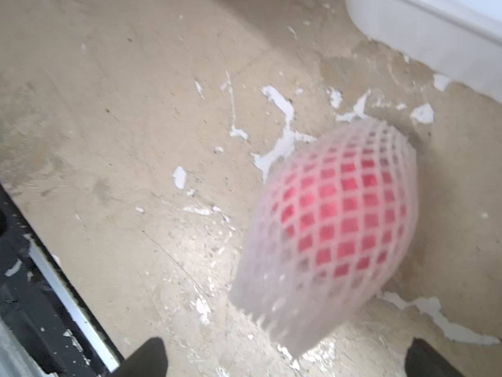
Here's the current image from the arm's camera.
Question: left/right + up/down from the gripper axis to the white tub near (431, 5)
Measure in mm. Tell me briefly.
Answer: You'd move 72 mm right and 107 mm up.

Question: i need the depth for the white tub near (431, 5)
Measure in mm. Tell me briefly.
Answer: Looks like 137 mm.

